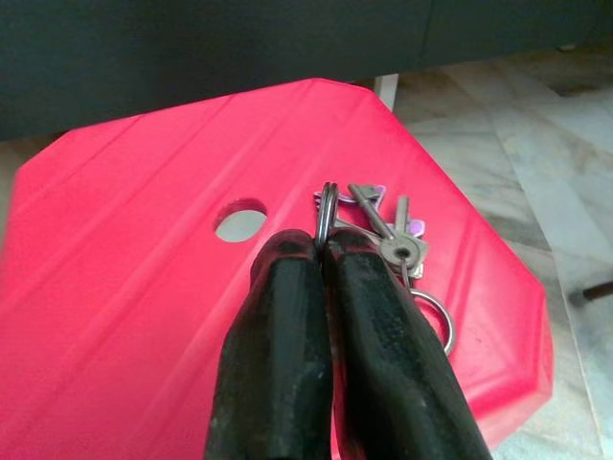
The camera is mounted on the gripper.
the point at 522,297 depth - 17.6 cm
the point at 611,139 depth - 93.0 cm
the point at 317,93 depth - 29.7 cm
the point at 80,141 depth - 27.6 cm
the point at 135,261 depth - 20.9 cm
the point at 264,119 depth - 27.9 cm
